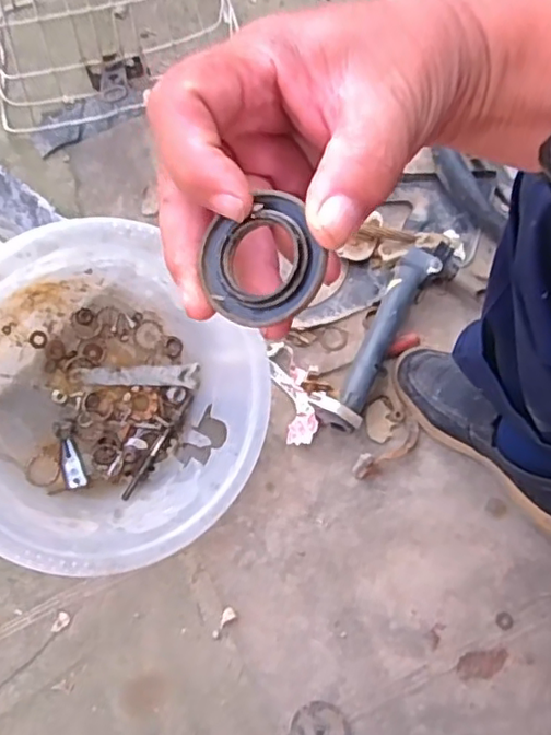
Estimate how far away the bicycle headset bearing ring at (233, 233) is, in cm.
22.4
